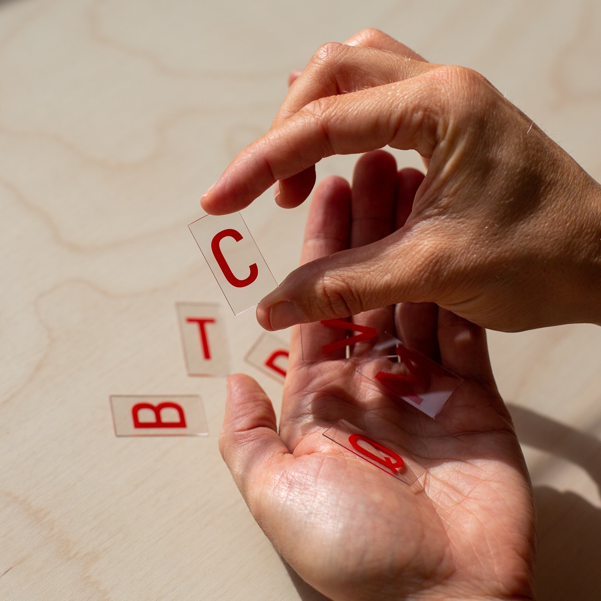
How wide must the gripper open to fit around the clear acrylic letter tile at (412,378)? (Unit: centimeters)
~1.7cm
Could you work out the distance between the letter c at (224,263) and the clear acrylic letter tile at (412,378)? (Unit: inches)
~3.0in
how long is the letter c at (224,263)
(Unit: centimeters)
~2.0cm
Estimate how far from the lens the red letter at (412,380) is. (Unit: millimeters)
~295mm
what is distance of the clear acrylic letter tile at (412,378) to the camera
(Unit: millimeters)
~296mm
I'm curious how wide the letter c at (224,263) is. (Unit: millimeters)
~13mm
